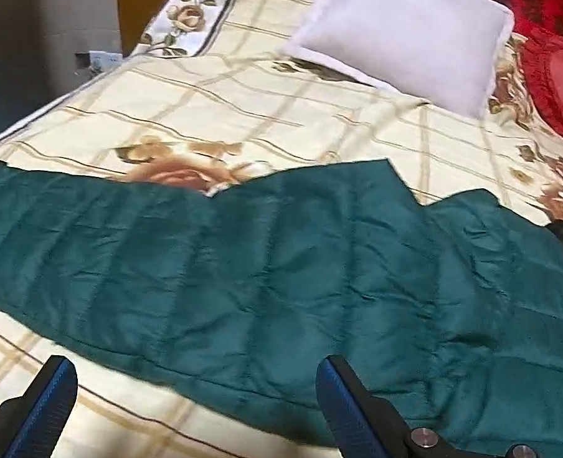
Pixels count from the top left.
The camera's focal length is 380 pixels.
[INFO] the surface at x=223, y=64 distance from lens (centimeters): 58.5
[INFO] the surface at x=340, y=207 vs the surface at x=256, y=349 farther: surface at x=340, y=207
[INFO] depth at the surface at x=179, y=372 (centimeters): 16.9
